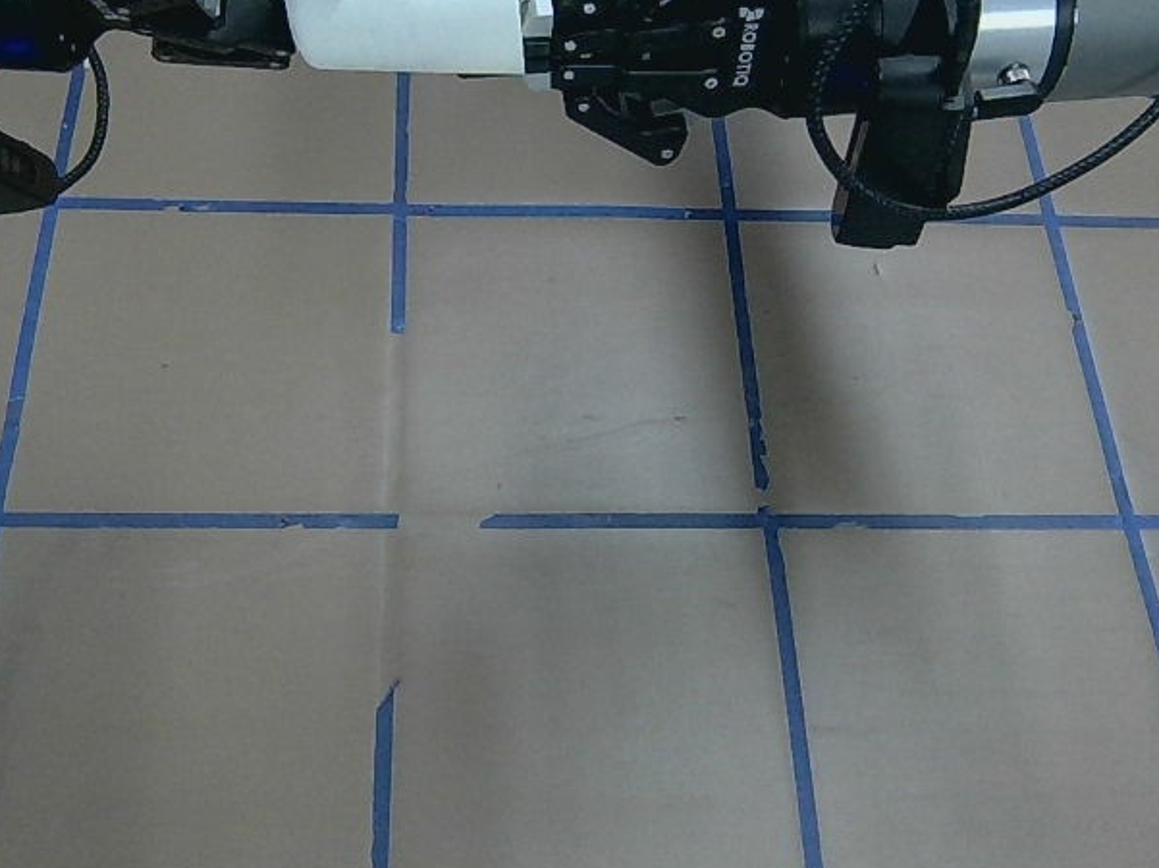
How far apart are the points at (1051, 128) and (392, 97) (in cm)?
50.7
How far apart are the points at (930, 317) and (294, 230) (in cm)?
45.4
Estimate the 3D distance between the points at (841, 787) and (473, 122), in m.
0.53
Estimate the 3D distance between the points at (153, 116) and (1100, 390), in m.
0.70
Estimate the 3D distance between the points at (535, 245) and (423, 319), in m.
0.10
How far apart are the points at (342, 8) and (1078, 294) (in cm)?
67.1
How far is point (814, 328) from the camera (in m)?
0.94
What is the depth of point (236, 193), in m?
0.97
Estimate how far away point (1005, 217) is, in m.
0.99
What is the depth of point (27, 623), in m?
0.81
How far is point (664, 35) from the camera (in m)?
0.52
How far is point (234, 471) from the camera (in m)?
0.86
